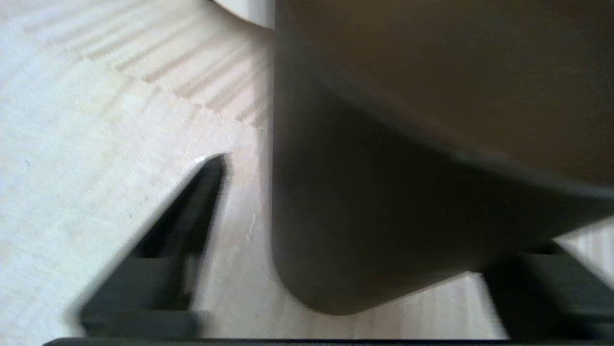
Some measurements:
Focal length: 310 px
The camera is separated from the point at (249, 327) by 0.134 m.
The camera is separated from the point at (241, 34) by 0.257 m.
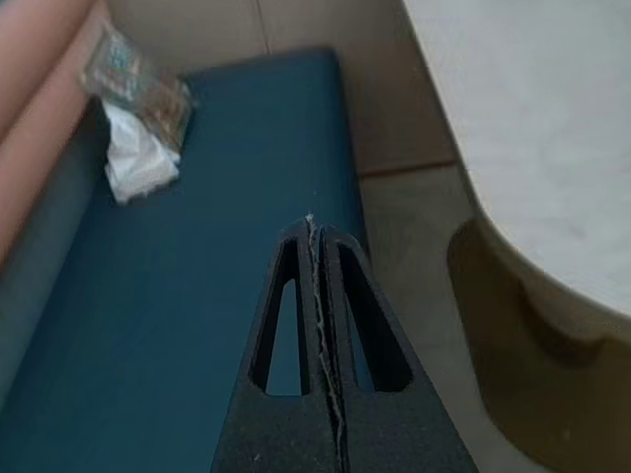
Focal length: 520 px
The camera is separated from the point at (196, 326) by 0.738 m.
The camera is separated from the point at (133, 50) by 1.069 m.
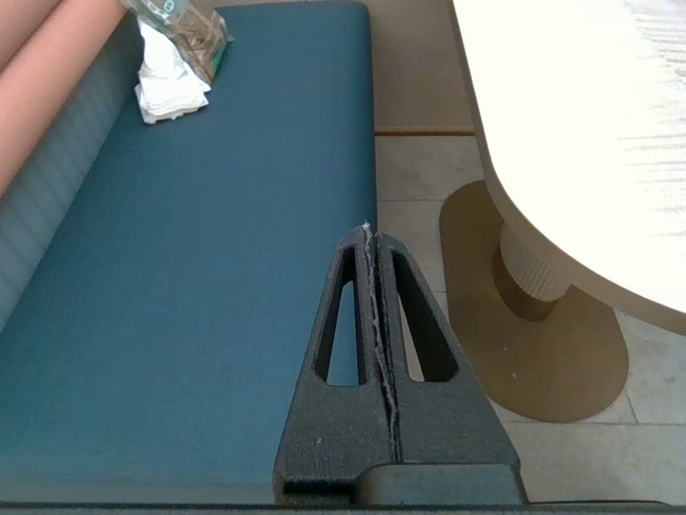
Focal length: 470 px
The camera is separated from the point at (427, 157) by 1.639 m.
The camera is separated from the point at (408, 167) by 1.610 m.
